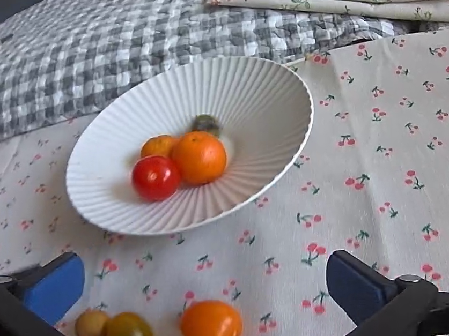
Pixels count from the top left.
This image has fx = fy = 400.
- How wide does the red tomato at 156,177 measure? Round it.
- 0.04 meters.
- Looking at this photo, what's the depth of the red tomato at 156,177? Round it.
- 0.29 meters.
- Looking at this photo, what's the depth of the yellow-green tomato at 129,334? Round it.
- 0.22 meters.
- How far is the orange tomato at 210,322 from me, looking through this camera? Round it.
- 0.21 meters.
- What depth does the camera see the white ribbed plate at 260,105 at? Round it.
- 0.35 meters.
